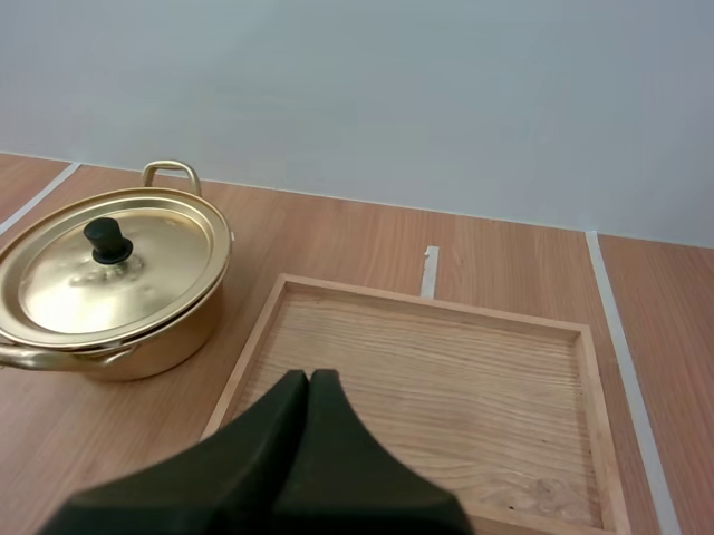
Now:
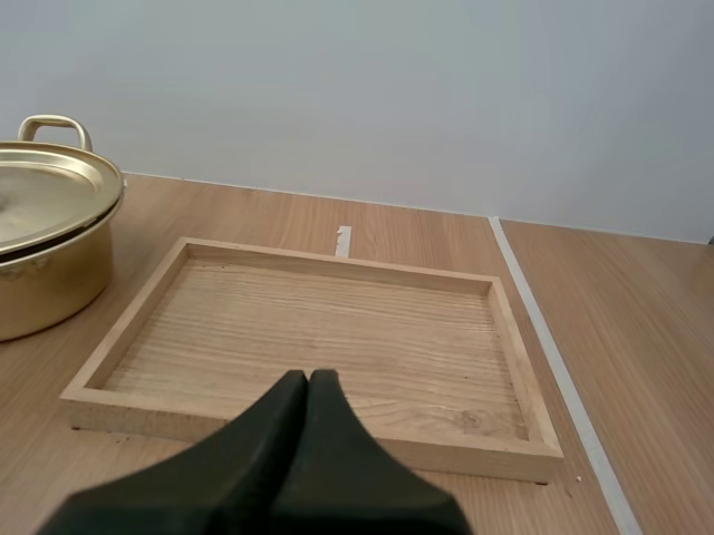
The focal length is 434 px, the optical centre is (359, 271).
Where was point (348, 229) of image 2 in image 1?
[435, 249]
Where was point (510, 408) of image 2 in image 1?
[586, 480]
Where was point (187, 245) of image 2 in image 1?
[286, 283]
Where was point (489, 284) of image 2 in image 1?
[577, 333]
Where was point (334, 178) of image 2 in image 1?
[422, 191]
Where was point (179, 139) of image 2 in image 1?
[273, 155]
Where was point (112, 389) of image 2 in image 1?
hidden
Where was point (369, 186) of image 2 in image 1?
[459, 199]
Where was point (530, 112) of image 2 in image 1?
[646, 128]
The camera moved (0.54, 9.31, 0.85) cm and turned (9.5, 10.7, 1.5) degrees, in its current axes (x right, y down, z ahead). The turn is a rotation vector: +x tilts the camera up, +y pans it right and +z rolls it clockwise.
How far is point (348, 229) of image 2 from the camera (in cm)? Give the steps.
Match in image 1: (435, 249)
Lens distortion: small
Corrected for the turn = (435, 249) rotated by (-9.5, -10.7, -1.5) degrees = (354, 320)
Disparity in y = 320 - 229 = 91 px
Pixels from centre = 320 - 271 = 49 px
Depth = (focal length * move down - pixels from centre * move ahead) / disparity = (434 * 9.31 - 49 * 0.85) / 91 = (4040.54 - 41.65) / 91 = 3998.89 / 91 = 43.9 cm
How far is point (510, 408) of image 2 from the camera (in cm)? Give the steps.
Match in image 1: (586, 480)
Lens distortion: small
Corrected for the turn = (586, 480) rotated by (-9.5, -10.7, -1.5) degrees = (513, 550)
Disparity in y = 550 - 408 = 142 px
Pixels from centre = 550 - 271 = 279 px
Depth = (focal length * move down - pixels from centre * move ahead) / disparity = (434 * 9.31 - 279 * 0.85) / 142 = (4040.54 - 237.15) / 142 = 3803.39 / 142 = 26.8 cm
